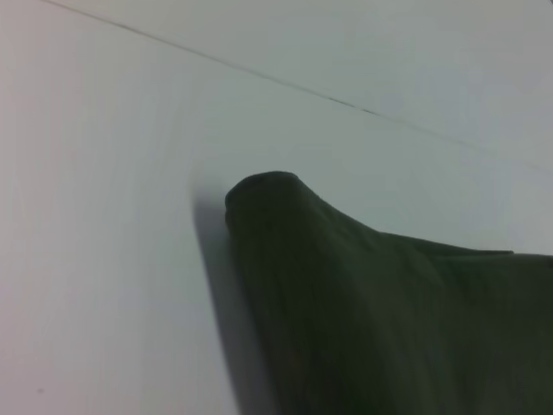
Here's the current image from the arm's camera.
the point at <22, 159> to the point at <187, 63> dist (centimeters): 12.1
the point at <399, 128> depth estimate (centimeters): 42.9
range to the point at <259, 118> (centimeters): 33.5
